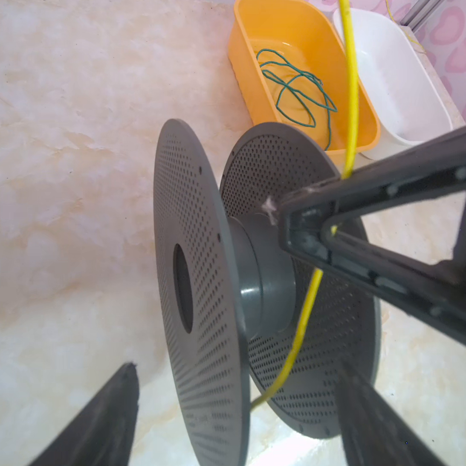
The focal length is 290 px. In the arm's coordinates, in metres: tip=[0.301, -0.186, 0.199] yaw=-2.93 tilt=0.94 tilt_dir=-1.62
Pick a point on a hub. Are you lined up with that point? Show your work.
Hub: pixel (261, 279)
Going straight down, the gripper lands at: (159, 366)
Error right in the image ≈ 0.036 m
Error up in the image ≈ 0.044 m
Image right, in the arm's axes = (cos(yaw), sin(yaw)) = (cos(-2.93), sin(-2.93)) = (-0.978, -0.210)
Image up, in the arm's axes = (-sin(yaw), cos(yaw)) = (0.210, -0.978)
Move = error right × image right + error up × image up = 0.036 × (-0.978, -0.210) + 0.044 × (0.210, -0.978) = (-0.026, -0.051) m
New position = tip + move = (0.301, -0.186) + (-0.026, -0.051) = (0.275, -0.237) m
Length of the move = √((-0.026)² + (-0.051)²) = 0.057 m
Lined up (within 0.02 m)? 0.057 ≥ 0.02, so no
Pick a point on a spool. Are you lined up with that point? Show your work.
Spool: pixel (190, 225)
Going straight down, the gripper lands at: (159, 366)
Error right in the image ≈ -0.011 m, ignoring height (the point only appears right of the landing spot because of the viewpoint)
Error up in the image ≈ 0.064 m
Image right, in the arm's axes = (cos(yaw), sin(yaw)) = (cos(-2.93), sin(-2.93)) = (-0.978, -0.210)
Image up, in the arm's axes = (-sin(yaw), cos(yaw)) = (0.210, -0.978)
Move = error right × image right + error up × image up = -0.011 × (-0.978, -0.210) + 0.064 × (0.210, -0.978) = (0.024, -0.060) m
New position = tip + move = (0.301, -0.186) + (0.024, -0.060) = (0.325, -0.246) m
Length of the move = √(0.024² + (-0.060)²) = 0.065 m
Lined up (within 0.02 m)? 0.065 ≥ 0.02, so no
